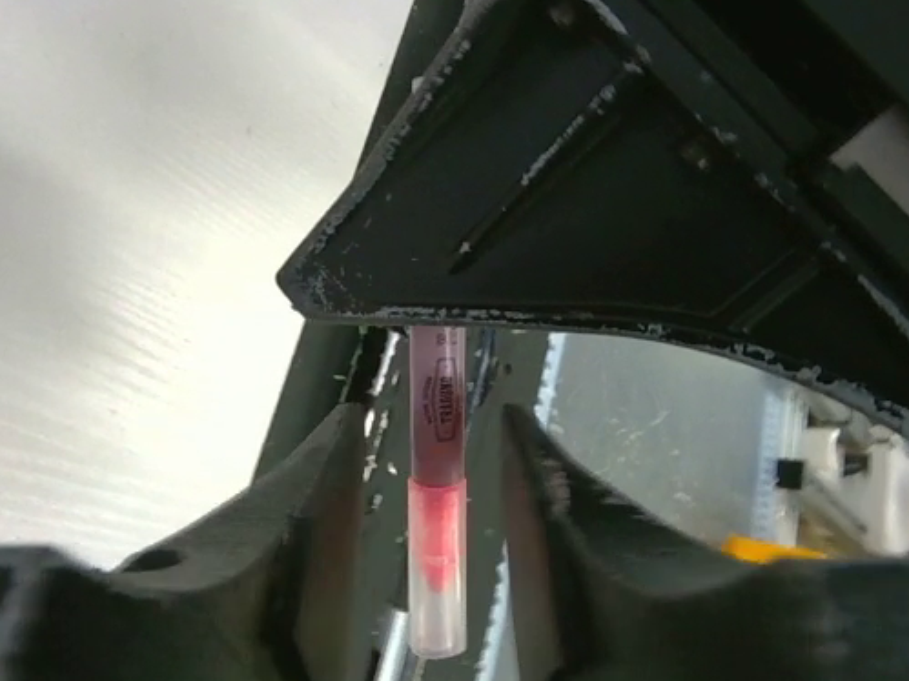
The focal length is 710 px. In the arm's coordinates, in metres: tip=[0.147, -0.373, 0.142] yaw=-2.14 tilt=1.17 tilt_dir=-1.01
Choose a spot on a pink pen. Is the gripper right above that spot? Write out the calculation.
Pink pen: at (436, 345)
Spot straight below the gripper: (429, 416)
Error right in the picture ≈ -0.007 m
Error up in the picture ≈ 0.015 m
Picture right, in the arm's axes = (cos(yaw), sin(yaw)) = (cos(-2.14), sin(-2.14)) = (-0.539, -0.842)
Picture up, in the arm's axes = (-sin(yaw), cos(yaw)) = (0.842, -0.539)
Move = error right × picture right + error up × picture up = -0.007 × (-0.539, -0.842) + 0.015 × (0.842, -0.539) = (0.016, -0.002) m
Goal = tip + move = (0.147, -0.373) + (0.016, -0.002) = (0.163, -0.375) m
Distance to move = √(0.016² + (-0.002)²) = 0.016 m
Lined up (within 0.02 m)? 0.016 < 0.02, so yes
